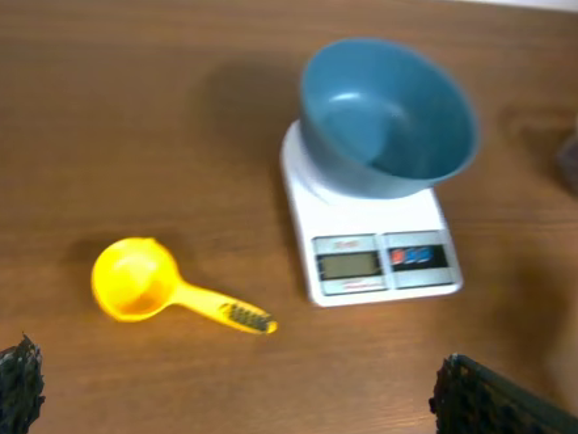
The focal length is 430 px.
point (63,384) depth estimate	0.300 meters
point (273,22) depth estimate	0.567 meters
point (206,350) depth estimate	0.343 meters
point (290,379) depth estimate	0.353 meters
